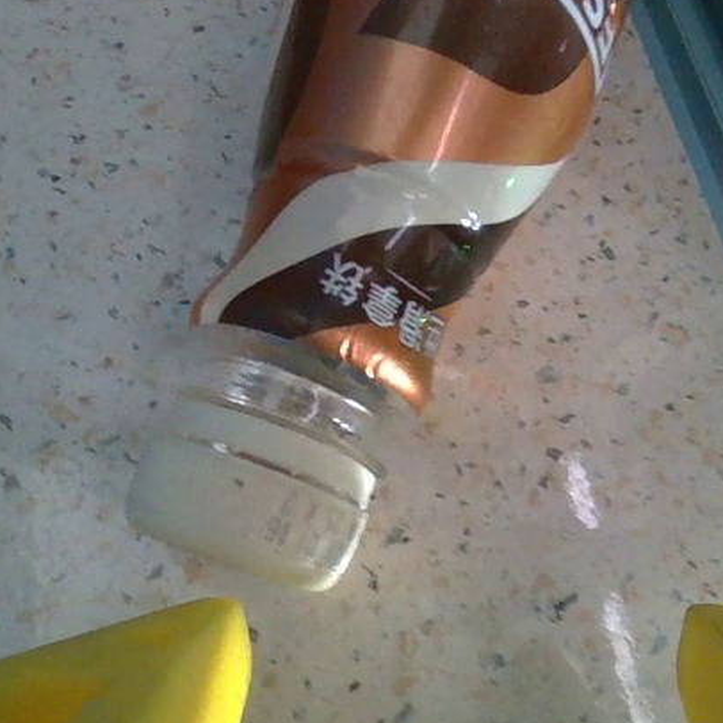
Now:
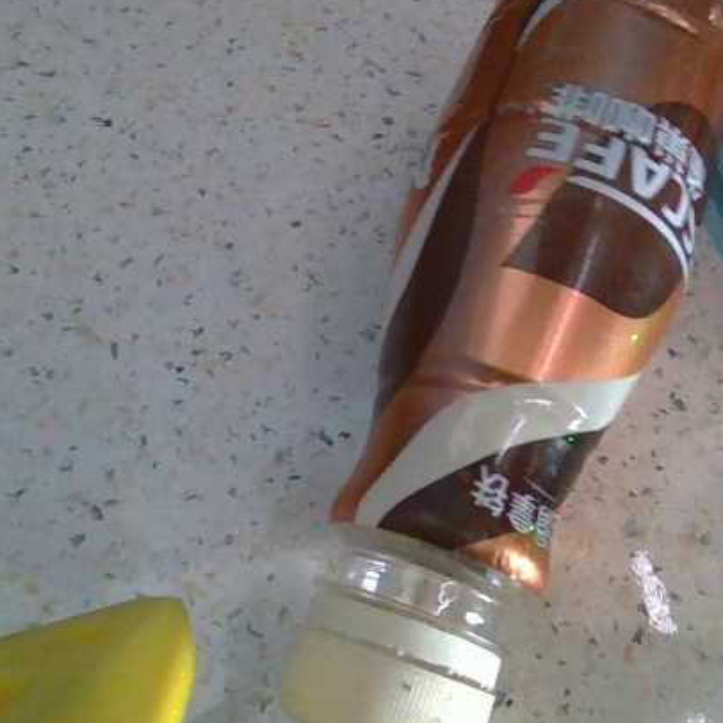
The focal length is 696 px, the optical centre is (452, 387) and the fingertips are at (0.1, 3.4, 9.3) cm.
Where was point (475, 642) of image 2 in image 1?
[345, 453]
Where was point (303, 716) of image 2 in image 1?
[167, 532]
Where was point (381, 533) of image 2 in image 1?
[235, 330]
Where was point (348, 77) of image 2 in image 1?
out of view
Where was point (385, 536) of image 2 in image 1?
[240, 335]
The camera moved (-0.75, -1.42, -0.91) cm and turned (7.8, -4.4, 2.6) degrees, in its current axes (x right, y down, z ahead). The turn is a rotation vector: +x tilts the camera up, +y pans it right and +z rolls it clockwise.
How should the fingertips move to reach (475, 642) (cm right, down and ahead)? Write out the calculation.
Match in image 1: (345, 453)
Lens distortion: small
Corrected for the turn = (345, 453) rotated by (-7.8, 4.4, -2.6) degrees = (403, 553)
Disparity in y = 553 − 642 = -89 px
Pixels from centre = 553 − 387 = 166 px
Depth = (focal length × move down − pixels from centre × move ahead) ÷ disparity = (696 × (-1.42) − 166 × (-0.91)) ÷ (-89) = (-988.32 − (-151.06)) ÷ (-89) = -837.26 ÷ (-89) = 9.4 cm
Right of the camera = (x − centre x) × depth ÷ focal length = (475 − 452) × 9.4 ÷ 696 = 0.3 cm
Down from the camera = (y − centre y) × depth ÷ focal length = (642 − 387) × 9.4 ÷ 696 = 3.4 cm
Offset = (right, down, depth) − fingertips = (0.3, 3.4, 9.4) − (0.1, 3.4, 9.3) = (0.2, 0.0, 0.1) cm
Would closing now pinch that exact spot? yes
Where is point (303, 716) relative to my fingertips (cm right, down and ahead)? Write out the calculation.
Match in image 1: (167, 532)
Lens distortion: small
Corrected for the turn = (167, 532) rotated by (-7.8, 4.4, -2.6) degrees = (227, 641)
Disparity in x = 227 − 303 = -76 px
Pixels from centre = 227 − 452 = -225 px
Depth = (focal length × move right − pixels from centre × move ahead) ÷ disparity = (696 × (-0.75) − (-225) × (-0.91)) ÷ (-76) = (-522 − 204.75) ÷ (-76) = -726.75 ÷ (-76) = 9.6 cm
Right of the camera = (x − centre x) × depth ÷ focal length = (303 − 452) × 9.6 ÷ 696 = -2.1 cm
Down from the camera = (y − centre y) × depth ÷ focal length = (716 − 387) × 9.6 ÷ 696 = 4.5 cm
Offset = (right, down, depth) − fingertips = (-2.1, 4.5, 9.6) − (0.1, 3.4, 9.3) = (-2.2, 1.1, 0.3) cm
Would closing now pinch that exact spot? maybe
